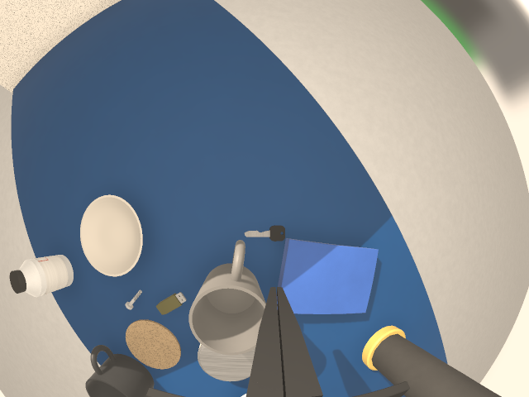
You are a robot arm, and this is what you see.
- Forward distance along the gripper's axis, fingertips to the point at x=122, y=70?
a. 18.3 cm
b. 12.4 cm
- a.
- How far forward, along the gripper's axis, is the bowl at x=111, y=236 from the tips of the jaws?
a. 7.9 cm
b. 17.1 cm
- a.
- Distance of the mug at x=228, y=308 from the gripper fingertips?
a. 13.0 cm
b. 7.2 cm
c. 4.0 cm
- a.
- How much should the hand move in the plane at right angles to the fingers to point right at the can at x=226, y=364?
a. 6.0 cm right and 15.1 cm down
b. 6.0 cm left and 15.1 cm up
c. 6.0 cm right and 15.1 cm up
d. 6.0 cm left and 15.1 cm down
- d.
